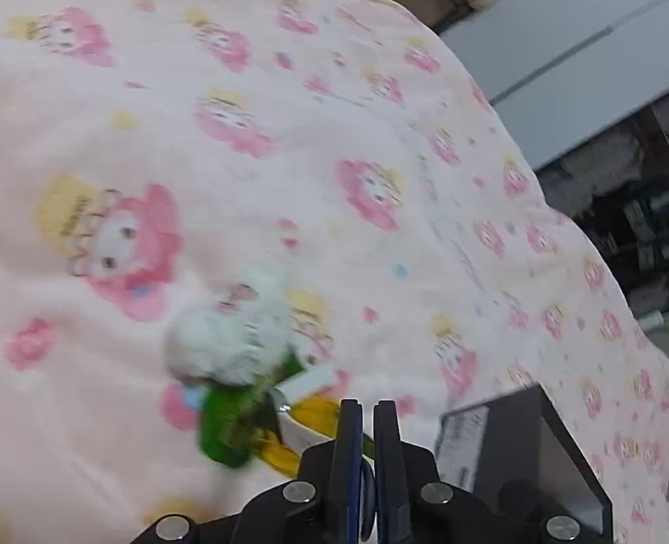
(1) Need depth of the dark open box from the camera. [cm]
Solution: approximately 28.8 centimetres
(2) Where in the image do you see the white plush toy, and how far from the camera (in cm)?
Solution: (x=227, y=334), 22.5 centimetres
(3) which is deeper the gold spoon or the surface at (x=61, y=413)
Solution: no gold spoon in this image
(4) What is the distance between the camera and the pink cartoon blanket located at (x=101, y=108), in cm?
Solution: approximately 21.9 centimetres
